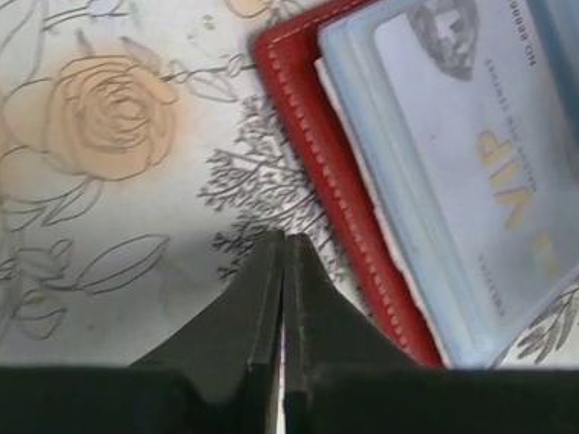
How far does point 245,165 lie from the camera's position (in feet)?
0.489

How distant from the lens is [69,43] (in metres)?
0.130

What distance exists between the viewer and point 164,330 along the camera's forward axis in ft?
0.471

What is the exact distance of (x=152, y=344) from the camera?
14.2cm

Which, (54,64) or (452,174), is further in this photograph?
(452,174)

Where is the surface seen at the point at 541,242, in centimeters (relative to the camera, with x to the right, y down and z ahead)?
(6.9, 0.7, 18.0)

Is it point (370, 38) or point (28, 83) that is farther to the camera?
point (370, 38)

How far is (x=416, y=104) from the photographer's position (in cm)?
15.6

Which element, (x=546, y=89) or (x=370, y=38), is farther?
(x=546, y=89)

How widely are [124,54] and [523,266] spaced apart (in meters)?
0.115

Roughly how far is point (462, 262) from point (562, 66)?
0.065m

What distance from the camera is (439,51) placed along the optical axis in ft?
0.520

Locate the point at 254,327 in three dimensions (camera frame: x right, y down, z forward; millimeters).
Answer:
(-5, 15, 93)

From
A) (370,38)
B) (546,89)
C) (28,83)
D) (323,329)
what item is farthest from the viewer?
(546,89)

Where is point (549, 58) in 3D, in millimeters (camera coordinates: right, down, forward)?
(72, -44, 177)

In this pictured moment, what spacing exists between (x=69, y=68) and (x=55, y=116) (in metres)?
0.010

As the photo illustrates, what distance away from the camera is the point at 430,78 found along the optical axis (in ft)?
0.517

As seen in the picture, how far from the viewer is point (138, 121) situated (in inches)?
5.41

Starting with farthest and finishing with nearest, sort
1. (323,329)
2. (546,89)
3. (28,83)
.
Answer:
(546,89), (28,83), (323,329)

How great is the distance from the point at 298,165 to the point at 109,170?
44 millimetres

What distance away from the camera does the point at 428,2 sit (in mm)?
157

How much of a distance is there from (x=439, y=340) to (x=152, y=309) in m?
0.070
